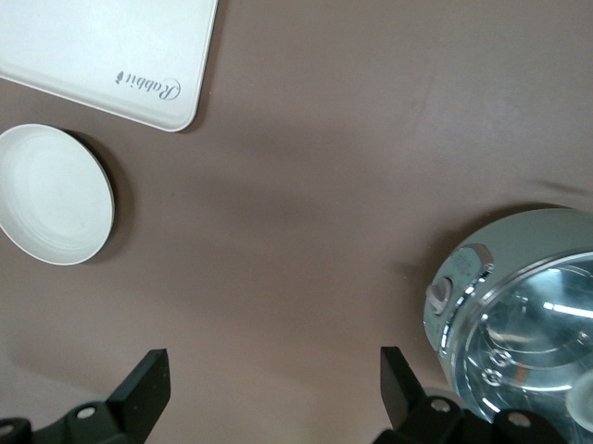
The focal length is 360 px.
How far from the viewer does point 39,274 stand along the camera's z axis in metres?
0.562

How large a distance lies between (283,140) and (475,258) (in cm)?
24.9

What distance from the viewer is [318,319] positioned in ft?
1.616

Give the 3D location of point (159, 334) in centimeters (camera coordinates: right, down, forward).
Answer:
(-21.4, 17.1, 55.0)

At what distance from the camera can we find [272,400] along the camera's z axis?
545mm

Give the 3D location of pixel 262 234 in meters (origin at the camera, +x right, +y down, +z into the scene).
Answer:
(-0.047, 0.015, 0.473)

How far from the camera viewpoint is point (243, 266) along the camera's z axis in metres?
0.492

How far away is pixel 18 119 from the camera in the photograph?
494 mm

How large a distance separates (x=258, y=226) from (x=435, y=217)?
220mm

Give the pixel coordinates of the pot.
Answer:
(518, 315)

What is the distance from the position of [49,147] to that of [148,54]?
0.652ft

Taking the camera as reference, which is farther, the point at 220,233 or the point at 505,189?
the point at 220,233

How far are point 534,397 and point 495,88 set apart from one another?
32.0 cm

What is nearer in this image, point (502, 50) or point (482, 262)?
point (482, 262)

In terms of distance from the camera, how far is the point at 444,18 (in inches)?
14.53

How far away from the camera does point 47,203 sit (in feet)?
1.699

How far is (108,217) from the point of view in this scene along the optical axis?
0.494 m

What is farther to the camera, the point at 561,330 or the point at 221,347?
the point at 221,347
